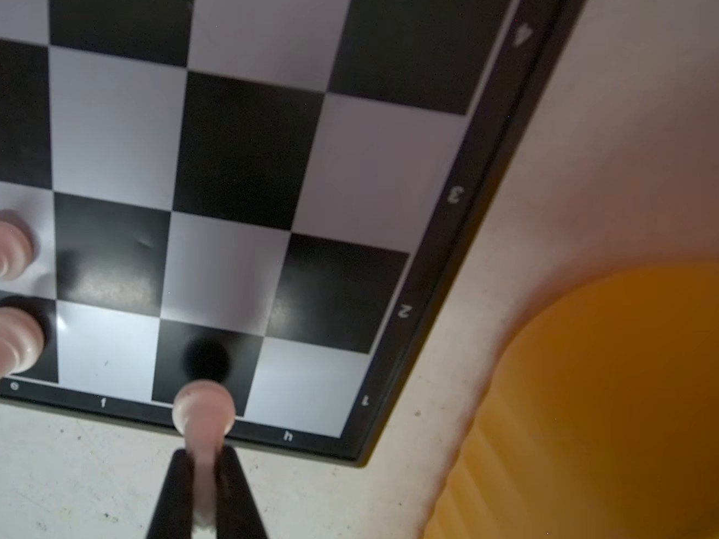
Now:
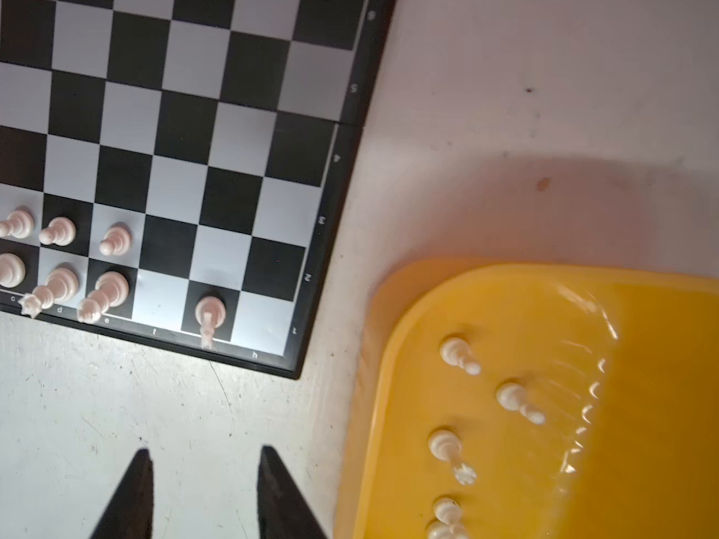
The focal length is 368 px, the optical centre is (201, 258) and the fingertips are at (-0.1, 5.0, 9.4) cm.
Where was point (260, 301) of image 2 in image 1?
[303, 353]
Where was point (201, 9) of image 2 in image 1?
out of view
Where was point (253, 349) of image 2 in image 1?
[285, 428]
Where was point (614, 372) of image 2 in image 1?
out of view
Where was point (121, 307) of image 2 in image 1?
[31, 371]
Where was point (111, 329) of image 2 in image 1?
[28, 399]
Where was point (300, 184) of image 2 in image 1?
[415, 108]
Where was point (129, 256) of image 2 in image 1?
[33, 279]
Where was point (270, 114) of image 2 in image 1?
out of view
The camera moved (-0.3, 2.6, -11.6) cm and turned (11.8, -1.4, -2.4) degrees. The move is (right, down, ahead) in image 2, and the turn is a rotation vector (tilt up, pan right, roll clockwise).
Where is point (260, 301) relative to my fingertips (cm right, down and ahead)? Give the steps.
In image 1: (303, 353)
Lens distortion: small
Without the rotation = (303, 353) rotated by (-11.8, 1.4, 2.4) degrees = (315, 446)
Disparity in y = 446 − 301 = 145 px
Pixels from centre = 446 − 258 = 188 px
Depth = (focal length × move down − pixels from centre × move ahead) ÷ disparity = (368 × 2.6 − 188 × (-11.6)) ÷ 145 = (956.8 − (-2180.8)) ÷ 145 = 3137.6 ÷ 145 = 21.6 cm
Right of the camera = (x − centre x) × depth ÷ focal length = (260 − 201) × 21.6 ÷ 368 = 3.5 cm
Down from the camera = (y − centre y) × depth ÷ focal length = (301 − 258) × 21.6 ÷ 368 = 2.5 cm
From the fingertips = (right, down, depth) − fingertips = (3.5, 2.5, 21.6) − (-0.1, 5.0, 9.4) = (3.6, -2.5, 12.2) cm
If I closed now, would that point be between the fingertips? no
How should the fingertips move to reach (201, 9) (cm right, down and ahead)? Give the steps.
In image 1: out of view, so can't triangulate
Estimated depth ≈ 19.0 cm
Right of the camera ≈ 0.0 cm
Down from the camera ≈ -12.1 cm
From the fingertips = (right, down, depth) − fingertips = (0.0, -12.1, 19.0) − (-0.1, 5.0, 9.4) = (0.1, -17.1, 9.6) cm
If I closed now, would that point be between the fingertips? no
